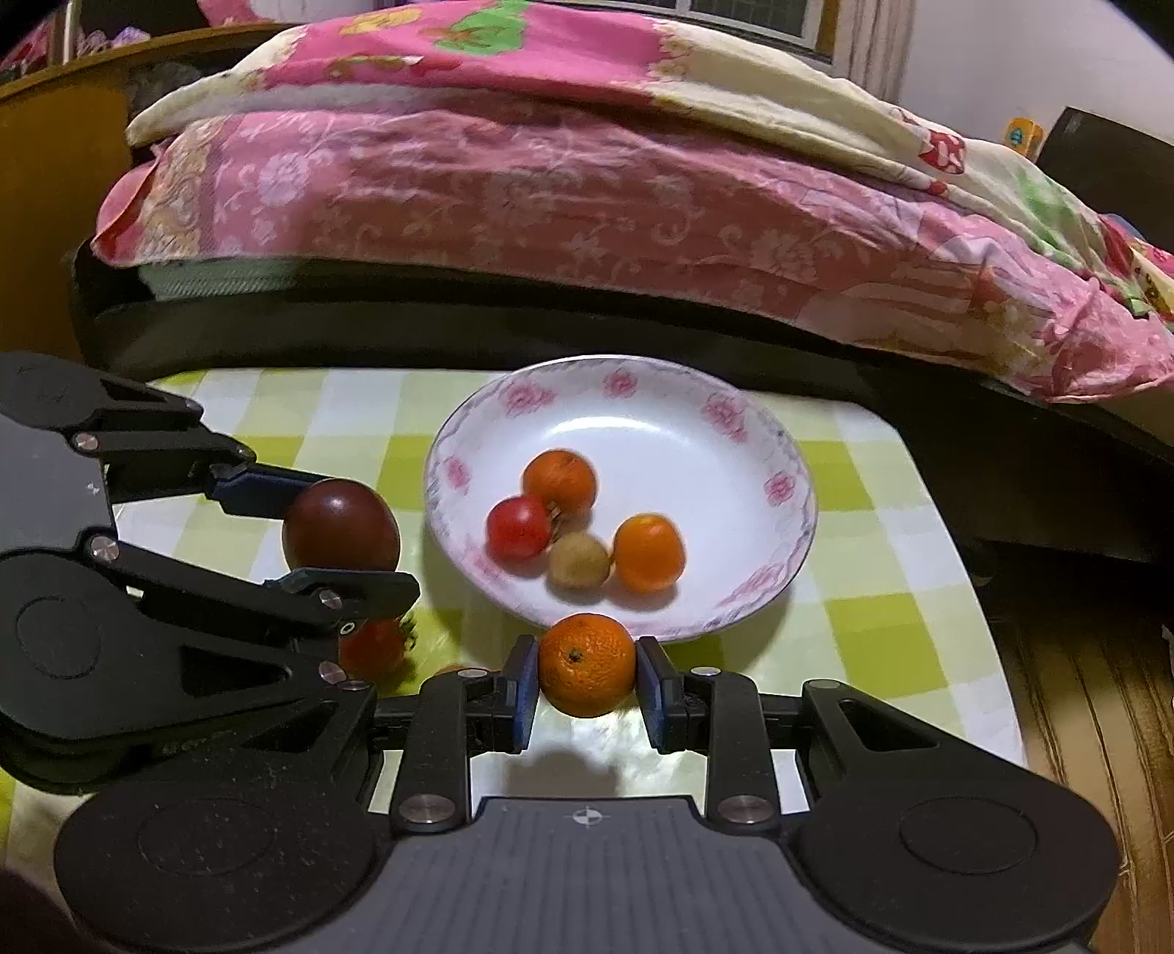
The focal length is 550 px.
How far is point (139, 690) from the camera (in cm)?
6.4
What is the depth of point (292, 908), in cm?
3.5
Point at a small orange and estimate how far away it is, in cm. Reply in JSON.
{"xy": [585, 654], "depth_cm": 13.4}
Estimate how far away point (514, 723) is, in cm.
9.8
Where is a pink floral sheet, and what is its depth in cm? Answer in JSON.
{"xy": [503, 183], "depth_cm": 27.6}
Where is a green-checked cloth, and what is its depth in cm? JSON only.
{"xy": [882, 610], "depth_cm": 24.4}
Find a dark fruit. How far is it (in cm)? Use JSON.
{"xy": [340, 525], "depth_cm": 15.6}
